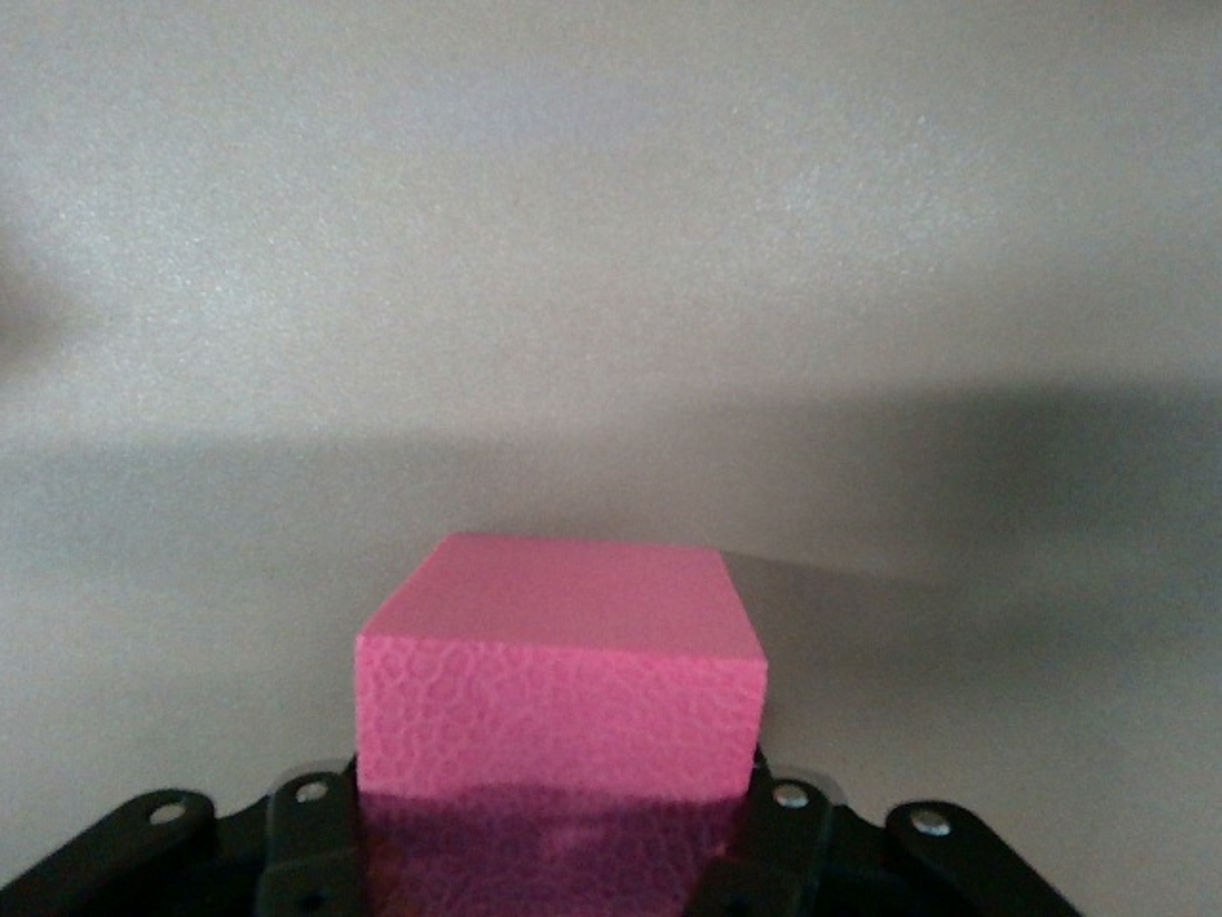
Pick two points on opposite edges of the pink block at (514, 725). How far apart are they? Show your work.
Real size ≈ 6.0 cm
Edges: (358, 725), (758, 725)
Size in the image = 758 - 358 = 400 px
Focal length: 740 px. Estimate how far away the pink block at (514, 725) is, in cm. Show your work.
Distance from the camera = focal length * real size / size in the image = 740 * 6.0 / 400 = 11.1 cm
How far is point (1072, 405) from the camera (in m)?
0.155
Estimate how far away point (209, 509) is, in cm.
16.2
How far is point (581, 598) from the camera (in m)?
0.127
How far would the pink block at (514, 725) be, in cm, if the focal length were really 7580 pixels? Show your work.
Distance from the camera = focal length * real size / size in the image = 7580 * 6.0 / 400 = 113.7 cm
